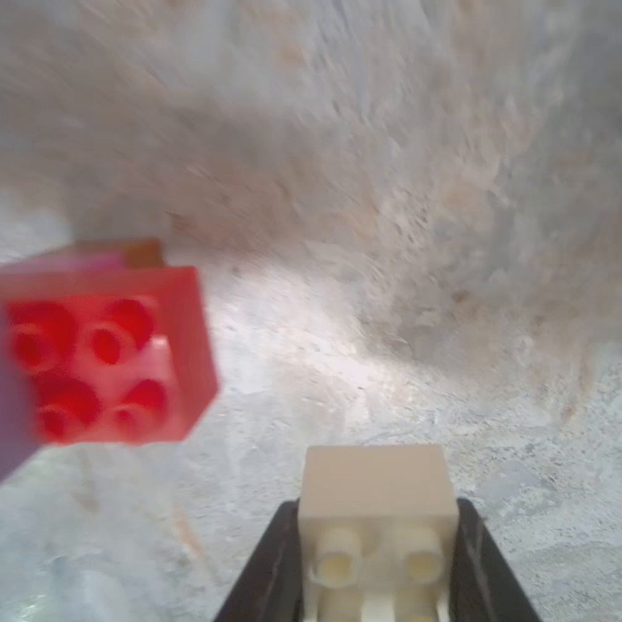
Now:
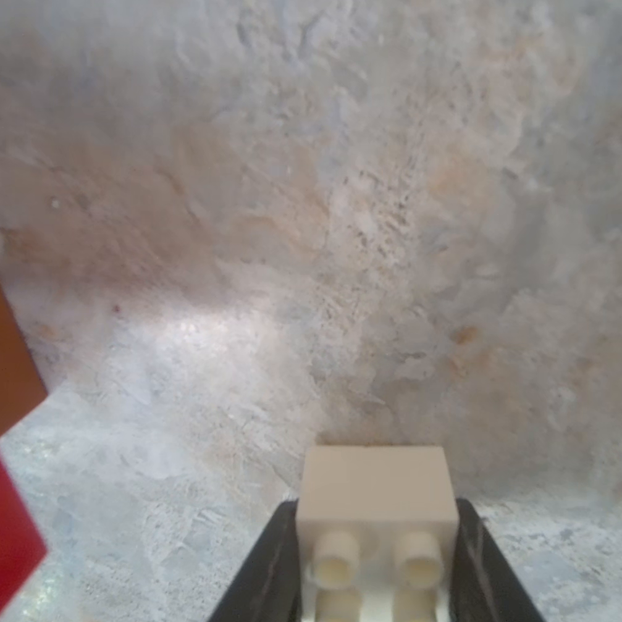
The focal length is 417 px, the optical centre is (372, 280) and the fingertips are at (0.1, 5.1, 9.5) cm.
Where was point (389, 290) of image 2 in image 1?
[414, 264]
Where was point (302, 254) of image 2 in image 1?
[360, 238]
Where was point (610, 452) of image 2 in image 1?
[558, 384]
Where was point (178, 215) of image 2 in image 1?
[285, 210]
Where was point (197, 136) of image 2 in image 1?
[302, 163]
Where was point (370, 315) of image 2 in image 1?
[401, 280]
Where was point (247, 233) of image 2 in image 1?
[327, 223]
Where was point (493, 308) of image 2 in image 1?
[480, 278]
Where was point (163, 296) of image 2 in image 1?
[268, 262]
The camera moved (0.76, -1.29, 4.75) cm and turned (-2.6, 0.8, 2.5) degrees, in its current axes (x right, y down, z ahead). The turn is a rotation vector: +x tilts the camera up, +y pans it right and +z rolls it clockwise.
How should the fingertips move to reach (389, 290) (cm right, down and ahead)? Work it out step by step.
In image 1: (414, 264)
Lens distortion: small, but non-square pixels can throw off triangulation
Estimated depth ≈ 8.4 cm
Right of the camera = (x − centre x) × depth ÷ focal length = (389 − 372) × 8.4 ÷ 417 = 0.3 cm
Down from the camera = (y − centre y) × depth ÷ focal length = (290 − 280) × 8.4 ÷ 417 = 0.2 cm
From the fingertips = (right, down, depth) − fingertips = (0.3, 0.2, 8.4) − (0.1, 5.1, 9.5) = (0.2, -4.9, -1.1) cm
If I closed now, would that point be between the fingertips? no
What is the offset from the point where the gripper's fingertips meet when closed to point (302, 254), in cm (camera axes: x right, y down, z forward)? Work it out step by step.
In image 1: (360, 238)
Lens distortion: small
Corrected for the turn = (360, 238) rotated by (2.6, -0.8, -2.5) degrees = (352, 219)
Shift in x = 352 − 302 = 50 px
Pixels from centre = 352 − 372 = -20 px
Depth = (focal length × move right − pixels from centre × move ahead) ÷ shift = (417 × 0.76 − (-20) × 4.75) ÷ 50 = (316.92 − (-95)) ÷ 50 = 411.92 ÷ 50 = 8.2 cm
Right of the camera = (x − centre x) × depth ÷ focal length = (302 − 372) × 8.2 ÷ 417 = -1.4 cm
Down from the camera = (y − centre y) × depth ÷ focal length = (254 − 280) × 8.2 ÷ 417 = -0.5 cm
From the fingertips = (right, down, depth) − fingertips = (-1.4, -0.5, 8.2) − (0.1, 5.1, 9.5) = (-1.5, -5.6, -1.3) cm
If I closed now, would that point be between the fingertips? no
